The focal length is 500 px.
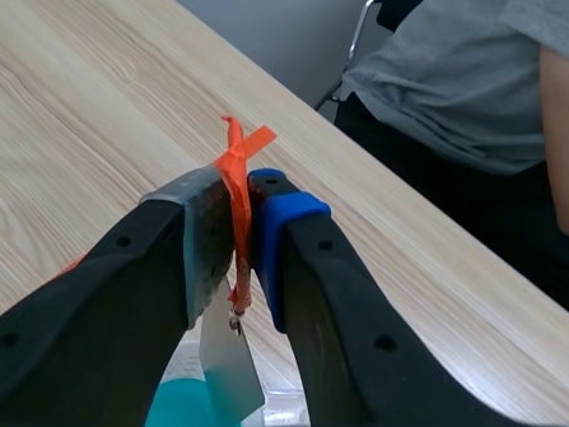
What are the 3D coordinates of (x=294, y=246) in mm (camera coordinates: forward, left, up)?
(93, -2, -6)

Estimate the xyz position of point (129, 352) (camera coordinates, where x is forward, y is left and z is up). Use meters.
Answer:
(0.086, 0.026, -0.023)

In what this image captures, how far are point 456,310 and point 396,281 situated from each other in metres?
0.062

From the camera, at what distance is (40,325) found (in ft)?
0.220

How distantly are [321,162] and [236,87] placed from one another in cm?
12.9

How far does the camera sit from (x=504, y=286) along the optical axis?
0.501 m

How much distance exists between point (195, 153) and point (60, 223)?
0.457 feet

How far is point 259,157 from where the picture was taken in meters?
0.506

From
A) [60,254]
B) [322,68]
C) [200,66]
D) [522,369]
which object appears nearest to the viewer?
[60,254]

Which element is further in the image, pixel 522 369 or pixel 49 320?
pixel 522 369

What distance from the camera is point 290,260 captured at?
0.098m

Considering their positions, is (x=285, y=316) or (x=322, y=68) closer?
(x=285, y=316)

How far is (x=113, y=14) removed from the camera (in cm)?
55.8

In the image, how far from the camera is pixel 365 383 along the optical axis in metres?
0.062

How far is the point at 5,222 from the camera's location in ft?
1.337

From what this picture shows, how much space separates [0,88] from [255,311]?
324mm

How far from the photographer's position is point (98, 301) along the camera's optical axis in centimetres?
7.4
